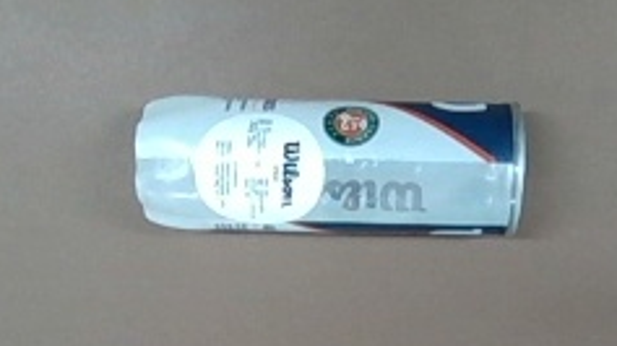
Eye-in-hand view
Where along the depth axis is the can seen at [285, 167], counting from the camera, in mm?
542
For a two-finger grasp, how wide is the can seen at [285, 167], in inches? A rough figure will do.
3
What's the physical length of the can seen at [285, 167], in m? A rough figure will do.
0.21
